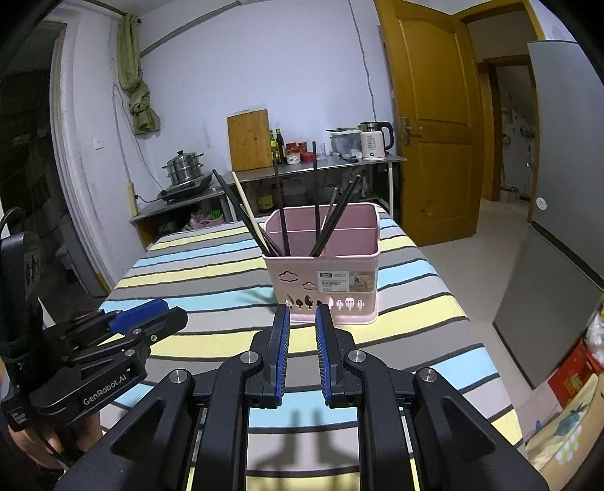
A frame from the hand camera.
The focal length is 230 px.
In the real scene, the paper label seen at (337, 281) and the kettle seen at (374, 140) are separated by 1.20 m, point to point.
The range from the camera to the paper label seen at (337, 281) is 0.28 m.
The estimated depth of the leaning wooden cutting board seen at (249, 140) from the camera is 1.52 m.
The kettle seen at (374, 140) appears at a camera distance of 1.19 m.
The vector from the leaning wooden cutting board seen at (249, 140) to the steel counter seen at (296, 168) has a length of 0.48 m.
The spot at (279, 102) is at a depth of 1.45 m.
